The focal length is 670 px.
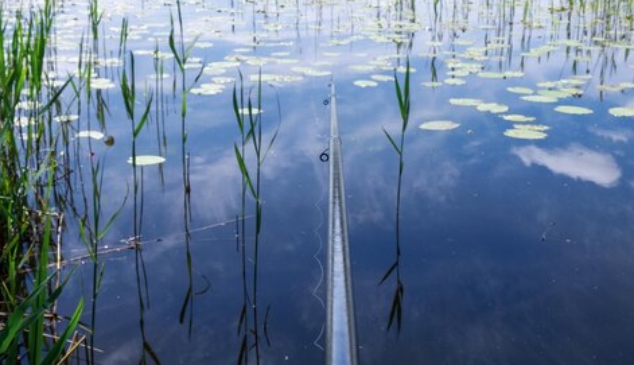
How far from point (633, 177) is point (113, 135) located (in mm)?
2454

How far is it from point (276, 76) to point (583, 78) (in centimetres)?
198

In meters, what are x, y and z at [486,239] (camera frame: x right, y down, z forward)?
(0.59, 0.20, 2.34)

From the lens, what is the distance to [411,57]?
4868 mm

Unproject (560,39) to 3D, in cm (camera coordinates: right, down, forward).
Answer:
(198, -116, 541)

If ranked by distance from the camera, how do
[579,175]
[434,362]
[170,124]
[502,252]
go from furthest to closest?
[170,124] > [579,175] > [502,252] > [434,362]

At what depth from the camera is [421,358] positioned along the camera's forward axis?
1.75 metres

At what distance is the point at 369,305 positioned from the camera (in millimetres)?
2000

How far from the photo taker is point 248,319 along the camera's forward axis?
194cm

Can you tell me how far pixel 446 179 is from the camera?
9.31 feet

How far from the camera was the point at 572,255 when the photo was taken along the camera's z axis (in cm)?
221

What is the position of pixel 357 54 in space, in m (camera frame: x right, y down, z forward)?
(0.30, -0.96, 5.01)

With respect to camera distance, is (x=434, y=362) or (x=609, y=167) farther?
(x=609, y=167)

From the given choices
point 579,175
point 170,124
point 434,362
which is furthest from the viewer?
point 170,124

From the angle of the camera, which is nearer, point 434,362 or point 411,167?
point 434,362

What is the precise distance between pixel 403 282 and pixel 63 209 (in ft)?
4.52

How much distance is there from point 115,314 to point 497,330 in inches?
42.7

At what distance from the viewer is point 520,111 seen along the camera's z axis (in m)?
3.69

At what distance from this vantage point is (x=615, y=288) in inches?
79.2

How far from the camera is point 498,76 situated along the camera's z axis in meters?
4.34

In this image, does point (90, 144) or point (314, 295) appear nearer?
point (314, 295)

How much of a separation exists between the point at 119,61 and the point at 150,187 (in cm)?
226

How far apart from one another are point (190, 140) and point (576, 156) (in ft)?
6.04
